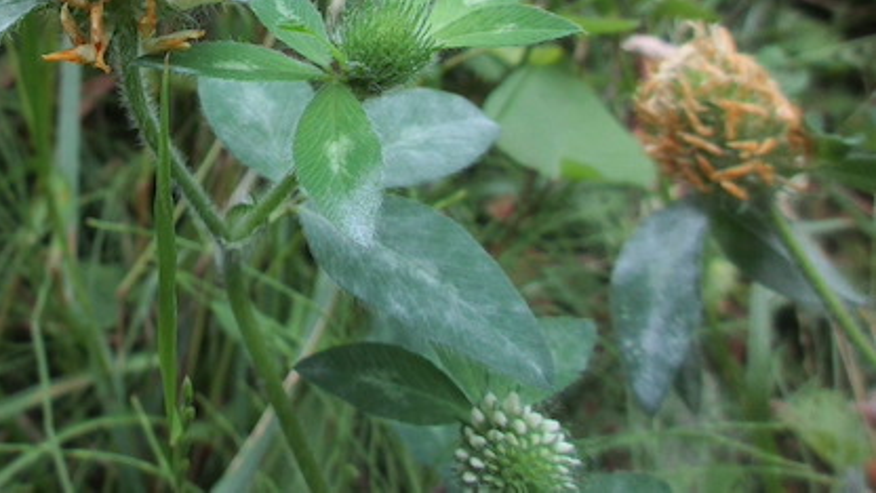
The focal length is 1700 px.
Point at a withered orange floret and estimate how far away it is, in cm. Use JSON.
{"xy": [721, 119], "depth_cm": 22.5}
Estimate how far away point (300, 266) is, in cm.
26.4
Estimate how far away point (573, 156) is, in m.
0.257
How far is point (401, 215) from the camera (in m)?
0.186
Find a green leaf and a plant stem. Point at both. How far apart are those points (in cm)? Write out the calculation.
Green leaf: pixel (436, 287), depth ≈ 17.9 cm
Plant stem: pixel (154, 133), depth ≈ 18.2 cm
Gap in the image plane ≈ 3.4 cm
Depth gap = 18.2 − 17.9 = 0.3 cm
Distance = √(gap in the image plane² + depth gap²) = √(3.4² + 0.3²) = 3.4 cm
